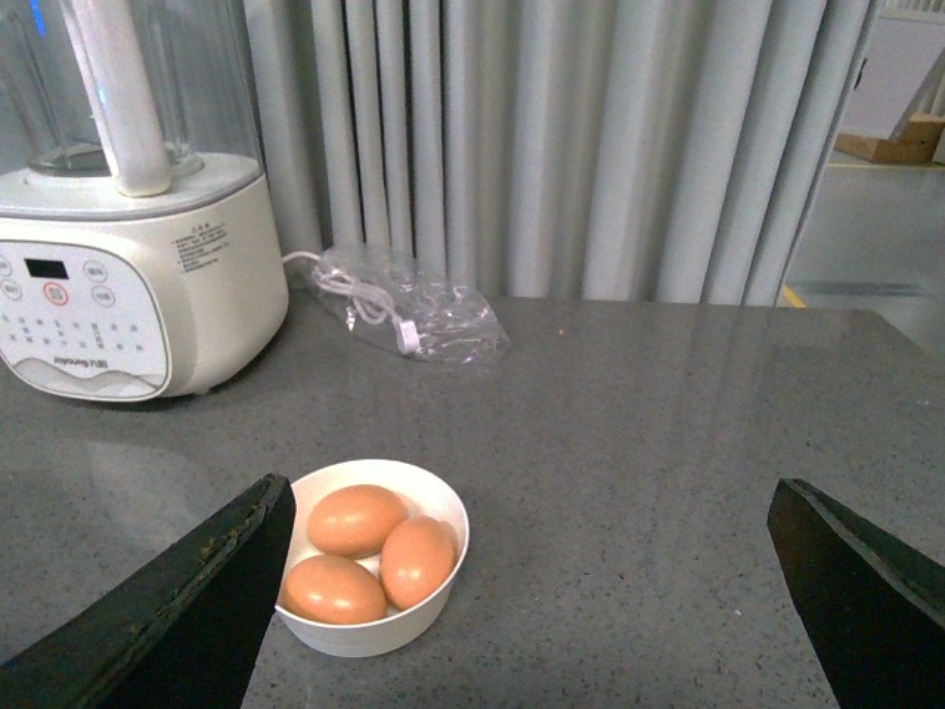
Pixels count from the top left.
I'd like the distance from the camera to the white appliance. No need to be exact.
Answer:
42 cm
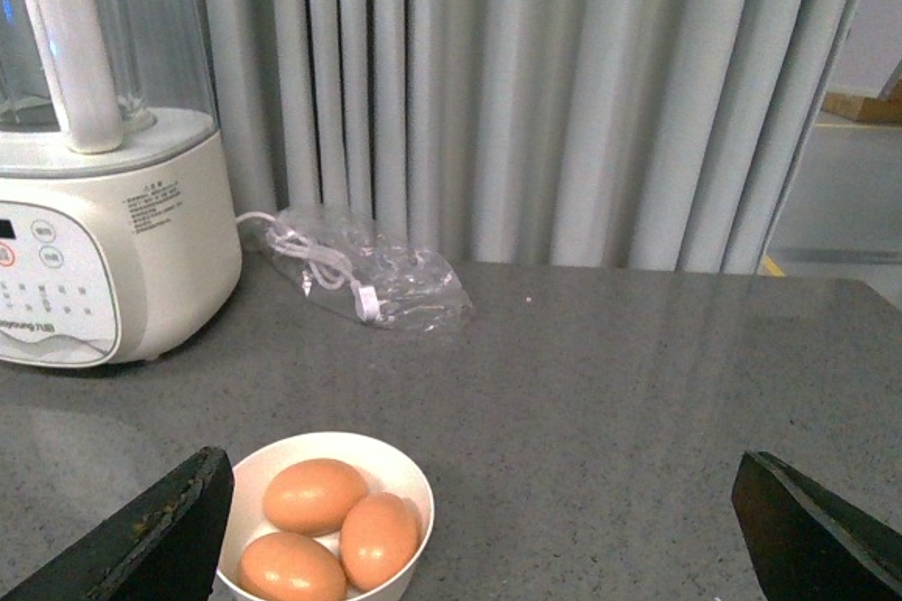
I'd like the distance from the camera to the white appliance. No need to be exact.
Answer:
42 cm
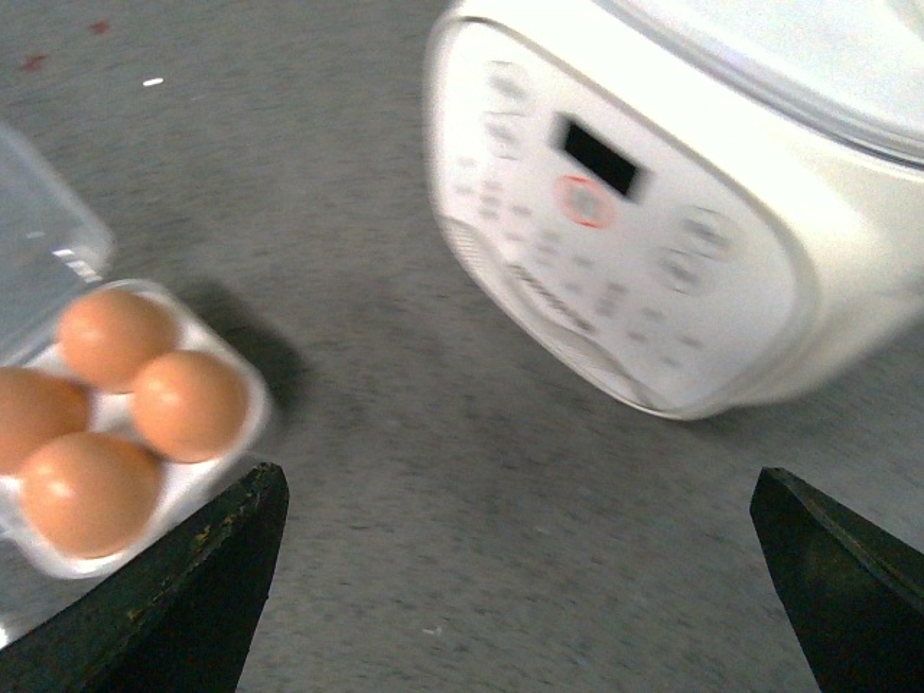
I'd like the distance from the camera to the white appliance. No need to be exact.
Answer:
15 cm
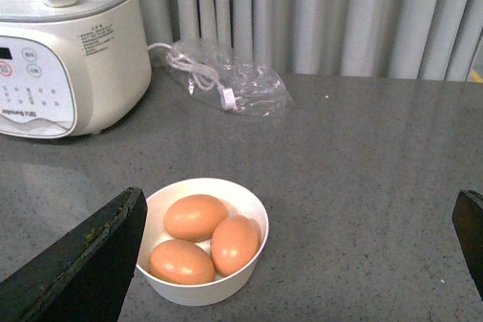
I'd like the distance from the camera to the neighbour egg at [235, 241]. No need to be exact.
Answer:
32 cm
